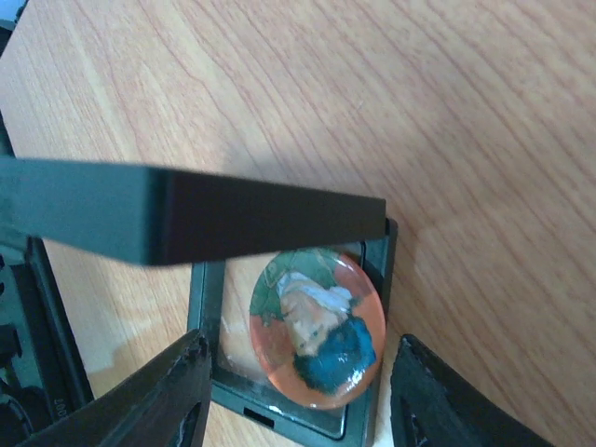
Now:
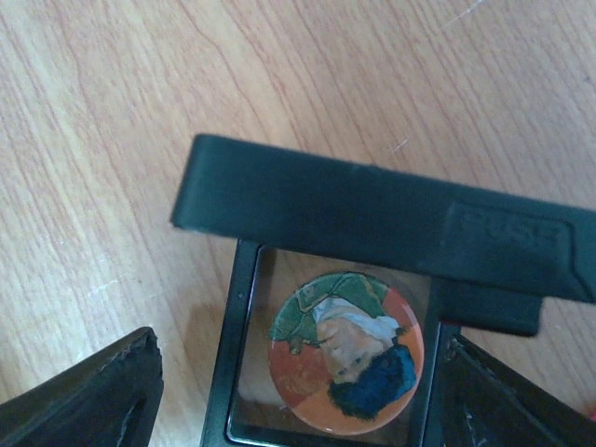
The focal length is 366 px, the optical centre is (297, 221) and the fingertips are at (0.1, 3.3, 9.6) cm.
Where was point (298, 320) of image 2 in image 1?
[266, 296]
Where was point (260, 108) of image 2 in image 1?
[236, 121]
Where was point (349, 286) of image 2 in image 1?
[303, 259]
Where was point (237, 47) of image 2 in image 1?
[214, 75]
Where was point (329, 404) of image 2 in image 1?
[295, 375]
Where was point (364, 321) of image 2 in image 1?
[318, 293]
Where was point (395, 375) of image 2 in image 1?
[352, 350]
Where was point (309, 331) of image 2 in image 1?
[275, 305]
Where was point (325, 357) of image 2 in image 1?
[288, 329]
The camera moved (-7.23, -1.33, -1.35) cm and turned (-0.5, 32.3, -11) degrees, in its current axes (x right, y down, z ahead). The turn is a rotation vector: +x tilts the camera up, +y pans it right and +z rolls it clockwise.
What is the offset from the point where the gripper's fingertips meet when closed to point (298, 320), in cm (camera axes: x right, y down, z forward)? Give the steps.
In image 1: (266, 296)
Lens distortion: small
Corrected for the turn = (266, 296) rotated by (0.5, -32.3, 11) degrees = (2, 279)
Disparity in x = 2 - 298 = -296 px
Pixels from centre = 2 - 297 = -295 px
Depth = (focal length * move right - pixels from centre * move ahead) / disparity = (366 * (-7.23) - (-295) * (-1.35)) / (-296) = (-2646.18 - 398.25) / (-296) = -3044.43 / (-296) = 10.3 cm
Right of the camera = (x - centre x) * depth / focal length = (298 - 297) * 10.3 / 366 = 0.0 cm
Down from the camera = (y - centre y) * depth / focal length = (320 - 221) * 10.3 / 366 = 2.8 cm
From the fingertips = (right, down, depth) - fingertips = (0.0, 2.8, 10.3) - (0.1, 3.3, 9.6) = (-0.1, -0.5, 0.7) cm
Would the fingertips close on that exact spot? maybe
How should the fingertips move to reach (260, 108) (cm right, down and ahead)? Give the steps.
In image 1: (236, 121)
Lens distortion: small
Corrected for the turn = (236, 121) rotated by (0.5, -32.3, 11) degrees = (3, 50)
Disparity in x = 3 - 260 = -257 px
Pixels from centre = 3 - 297 = -294 px
Depth = (focal length * move right - pixels from centre * move ahead) / disparity = (366 * (-7.23) - (-294) * (-1.35)) / (-257) = (-2646.18 - 396.9) / (-257) = -3043.08 / (-257) = 11.8 cm
Right of the camera = (x - centre x) * depth / focal length = (260 - 297) * 11.8 / 366 = -1.2 cm
Down from the camera = (y - centre y) * depth / focal length = (108 - 221) * 11.8 / 366 = -3.6 cm
From the fingertips = (right, down, depth) - fingertips = (-1.2, -3.6, 11.8) - (0.1, 3.3, 9.6) = (-1.3, -6.9, 2.2) cm
Would the fingertips close on that exact spot? no
